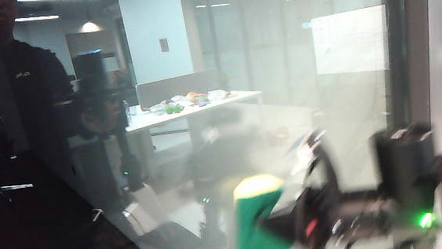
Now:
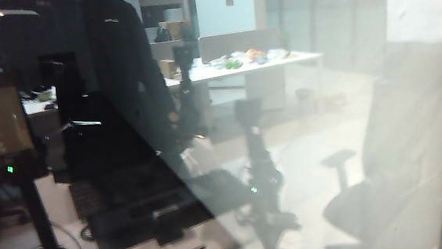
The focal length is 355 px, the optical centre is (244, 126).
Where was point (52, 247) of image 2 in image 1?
out of view
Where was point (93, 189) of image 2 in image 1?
out of view
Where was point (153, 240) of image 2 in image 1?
out of view
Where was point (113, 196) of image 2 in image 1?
out of view
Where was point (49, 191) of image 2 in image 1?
out of view
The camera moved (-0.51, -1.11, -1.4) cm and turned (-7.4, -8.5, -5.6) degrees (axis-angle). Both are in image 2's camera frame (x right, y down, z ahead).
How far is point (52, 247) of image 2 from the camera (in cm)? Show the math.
Match in image 1: out of view, so can't triangulate
Depth by eye ≈ 89.0 cm
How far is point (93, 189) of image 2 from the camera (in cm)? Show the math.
Match in image 1: out of view, so can't triangulate
Depth by eye ≈ 136.6 cm
